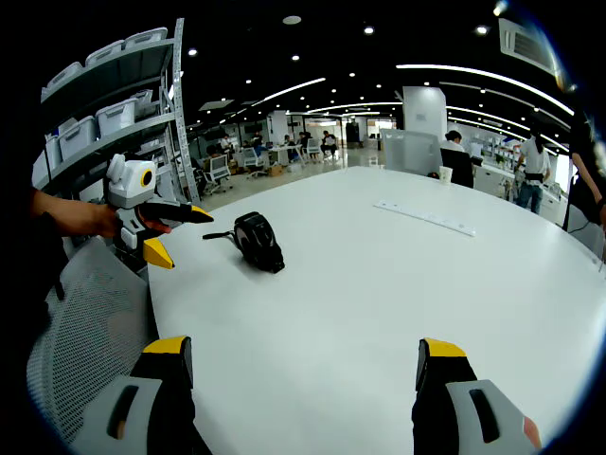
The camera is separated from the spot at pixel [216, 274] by 32.3 centimetres.
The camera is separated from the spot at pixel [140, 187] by 20.8 centimetres.
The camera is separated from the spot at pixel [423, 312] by 21.5 centimetres.
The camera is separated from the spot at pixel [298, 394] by 14.8 centimetres.
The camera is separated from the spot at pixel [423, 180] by 81.0 centimetres.
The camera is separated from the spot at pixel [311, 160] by 507.6 centimetres.
